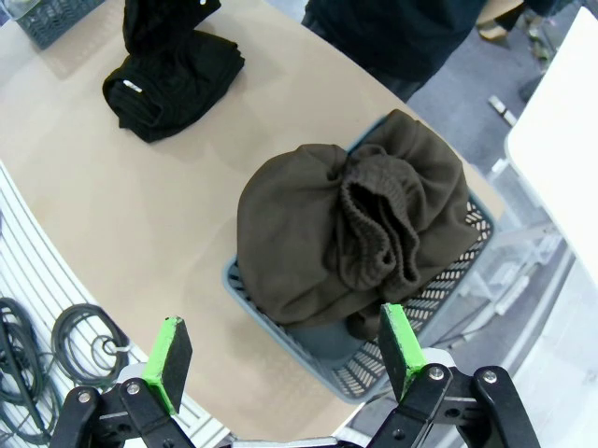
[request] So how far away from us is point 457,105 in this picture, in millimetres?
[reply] 1622 millimetres
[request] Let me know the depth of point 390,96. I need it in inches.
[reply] 22.2 inches
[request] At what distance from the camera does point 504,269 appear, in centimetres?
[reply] 143.6 centimetres
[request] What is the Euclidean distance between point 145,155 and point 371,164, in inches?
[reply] 14.0 inches
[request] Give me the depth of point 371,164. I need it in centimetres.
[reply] 35.6 centimetres
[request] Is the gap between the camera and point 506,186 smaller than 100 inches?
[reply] Yep
